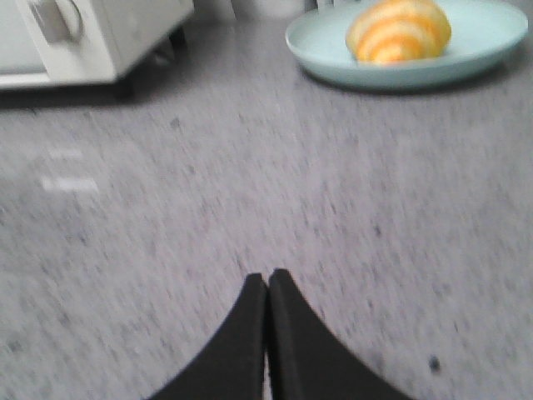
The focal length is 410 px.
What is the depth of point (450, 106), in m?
0.297
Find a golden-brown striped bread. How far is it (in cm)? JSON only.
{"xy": [395, 31], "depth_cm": 31.9}
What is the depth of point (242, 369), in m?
0.069
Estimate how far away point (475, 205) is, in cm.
21.1
